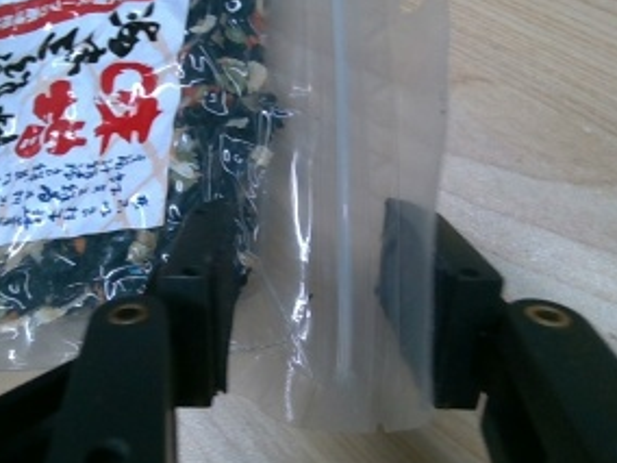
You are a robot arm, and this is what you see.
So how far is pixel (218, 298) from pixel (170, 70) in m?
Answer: 0.084 m
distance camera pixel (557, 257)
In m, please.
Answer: 0.117 m
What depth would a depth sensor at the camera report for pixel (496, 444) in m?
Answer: 0.072 m
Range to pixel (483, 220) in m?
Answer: 0.123 m
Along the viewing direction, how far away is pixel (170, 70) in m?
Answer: 0.133 m
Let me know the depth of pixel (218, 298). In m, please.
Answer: 0.077 m
